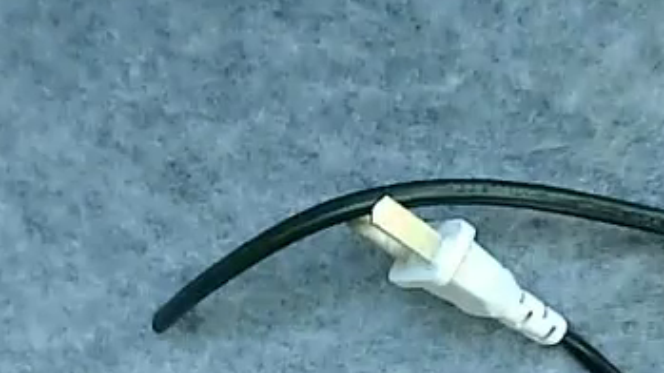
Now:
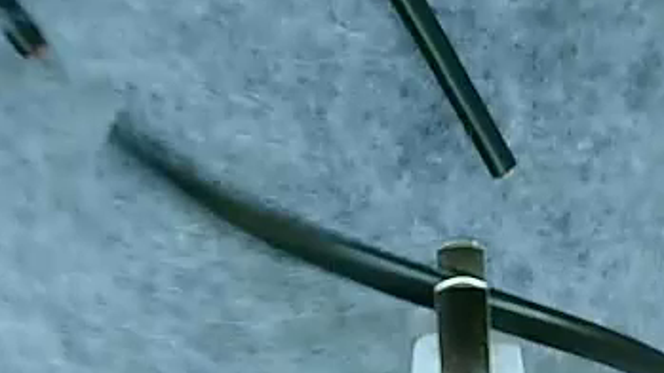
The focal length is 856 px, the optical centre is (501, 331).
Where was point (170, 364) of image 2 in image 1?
[130, 222]
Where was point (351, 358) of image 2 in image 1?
[305, 167]
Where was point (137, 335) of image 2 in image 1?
[95, 198]
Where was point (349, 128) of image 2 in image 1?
out of view
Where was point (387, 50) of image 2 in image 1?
out of view
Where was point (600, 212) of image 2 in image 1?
out of view
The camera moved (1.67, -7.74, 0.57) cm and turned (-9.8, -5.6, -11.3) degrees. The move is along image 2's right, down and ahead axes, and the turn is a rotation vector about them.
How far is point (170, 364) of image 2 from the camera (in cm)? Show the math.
In image 1: (130, 222)
Lens distortion: small
Corrected for the turn = (130, 222) rotated by (9.8, 5.6, 11.3) degrees = (254, 12)
Shift in y = 12 - 364 = -352 px
Pixels from centre = 12 - 331 = -319 px
Depth = (focal length × move down - pixels from centre × move ahead) / shift = (856 × (-7.74) - (-319) × 0.57) / (-352) = (-6625.44 - (-181.83)) / (-352) = -6443.61 / (-352) = 18.3 cm
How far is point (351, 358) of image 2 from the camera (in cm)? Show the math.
In image 1: (305, 167)
Lens distortion: small
Corrected for the turn = (305, 167) rotated by (9.8, 5.6, 11.3) degrees = (435, -16)
Shift in y = -16 - 358 = -374 px
Pixels from centre = -16 - 331 = -347 px
Depth = (focal length × move down - pixels from centre × move ahead) / shift = (856 × (-7.74) - (-347) × 0.57) / (-374) = (-6625.44 - (-197.79)) / (-374) = -6427.65 / (-374) = 17.2 cm
